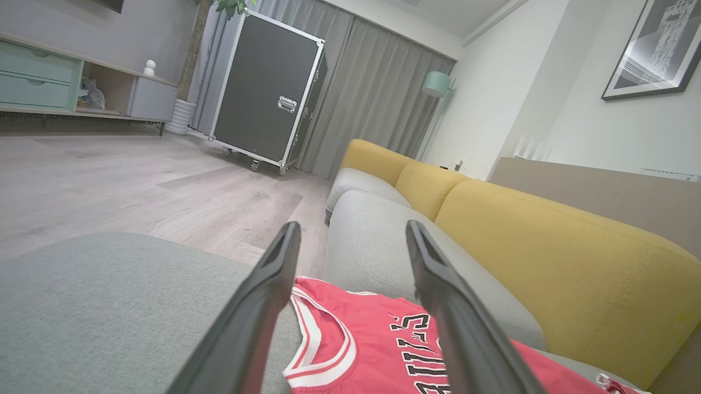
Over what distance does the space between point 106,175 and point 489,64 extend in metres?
2.98

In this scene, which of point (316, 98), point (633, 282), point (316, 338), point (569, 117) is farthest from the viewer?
point (316, 98)

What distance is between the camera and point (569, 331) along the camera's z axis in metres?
0.67

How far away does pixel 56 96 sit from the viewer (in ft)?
4.73

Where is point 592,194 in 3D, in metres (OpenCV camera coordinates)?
(1.015, -0.011, 1.098)

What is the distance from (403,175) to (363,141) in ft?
1.91

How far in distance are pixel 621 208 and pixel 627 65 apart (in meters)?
0.96

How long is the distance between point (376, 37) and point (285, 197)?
2.49 metres

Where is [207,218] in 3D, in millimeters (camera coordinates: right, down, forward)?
(-695, 104, 1310)

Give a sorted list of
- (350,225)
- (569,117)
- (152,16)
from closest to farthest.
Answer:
(350,225)
(569,117)
(152,16)

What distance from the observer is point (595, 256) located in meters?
0.69

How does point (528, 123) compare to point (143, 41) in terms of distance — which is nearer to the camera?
point (528, 123)

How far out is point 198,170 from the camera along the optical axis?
1933mm

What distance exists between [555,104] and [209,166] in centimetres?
254.2

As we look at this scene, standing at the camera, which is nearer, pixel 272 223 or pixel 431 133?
pixel 272 223

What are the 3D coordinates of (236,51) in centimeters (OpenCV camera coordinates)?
(-96.3, -123.6, 231.1)

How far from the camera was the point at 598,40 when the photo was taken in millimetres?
1687

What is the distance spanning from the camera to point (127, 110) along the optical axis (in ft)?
6.57

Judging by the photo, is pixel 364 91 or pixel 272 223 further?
pixel 364 91

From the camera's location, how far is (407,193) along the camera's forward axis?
2.33 meters

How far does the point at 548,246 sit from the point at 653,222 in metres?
0.38

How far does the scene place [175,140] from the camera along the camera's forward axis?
2.52 m

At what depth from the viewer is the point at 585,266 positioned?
2.309 feet
